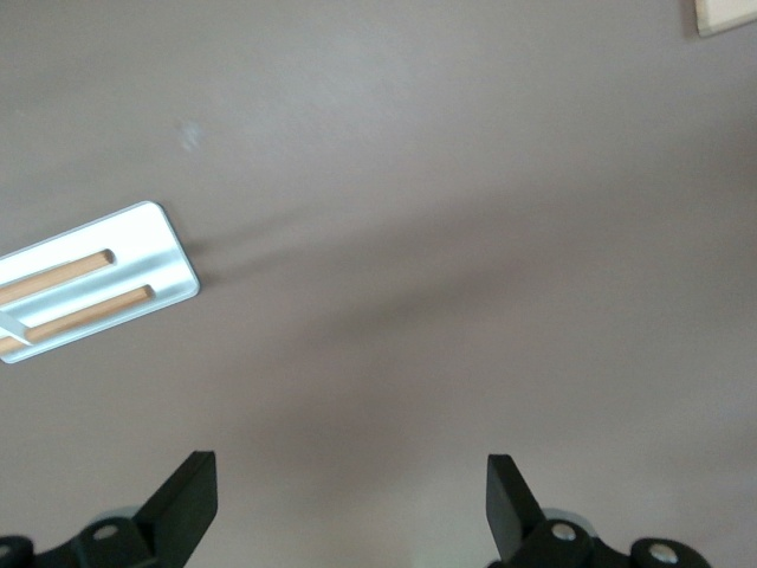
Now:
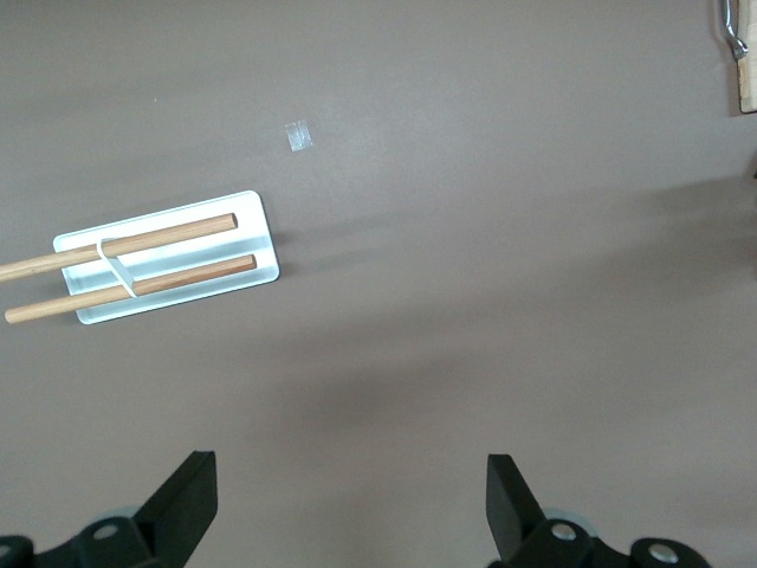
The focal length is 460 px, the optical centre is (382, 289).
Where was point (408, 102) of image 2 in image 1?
[306, 76]
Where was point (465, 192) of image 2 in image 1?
[387, 171]
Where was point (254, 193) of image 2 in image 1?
[152, 203]
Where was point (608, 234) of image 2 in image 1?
[554, 198]
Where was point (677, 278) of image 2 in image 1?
[636, 236]
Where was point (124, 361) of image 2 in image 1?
[59, 393]
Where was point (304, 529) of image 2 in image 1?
[275, 528]
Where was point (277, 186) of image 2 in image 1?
[177, 192]
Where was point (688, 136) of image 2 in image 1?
[639, 72]
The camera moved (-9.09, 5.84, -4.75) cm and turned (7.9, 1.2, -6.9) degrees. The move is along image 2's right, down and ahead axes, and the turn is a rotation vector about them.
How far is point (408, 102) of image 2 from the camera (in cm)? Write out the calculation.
Same point in image 1: (306, 76)
Lens distortion: small
With the camera's turn undone = (306, 76) rotated by (-7.9, -1.2, 6.9) degrees = (322, 141)
Parallax in x = 322 - 408 = -86 px
Pixels from centre = 322 - 382 = -60 px
Depth = (focal length * move right - pixels from centre * move ahead) / parallax = (460 * (-9.09) - (-60) * (-4.75)) / (-86) = (-4181.4 - 285) / (-86) = -4466.4 / (-86) = 51.9 cm
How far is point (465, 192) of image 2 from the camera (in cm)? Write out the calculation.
Same point in image 1: (387, 171)
Lens distortion: small
With the camera's turn undone = (387, 171) rotated by (-7.9, -1.2, 6.9) degrees = (387, 237)
Parallax in x = 387 - 465 = -78 px
Pixels from centre = 387 - 382 = 5 px
Depth = (focal length * move right - pixels from centre * move ahead) / parallax = (460 * (-9.09) - 5 * (-4.75)) / (-78) = (-4181.4 - (-23.75)) / (-78) = -4157.65 / (-78) = 53.3 cm
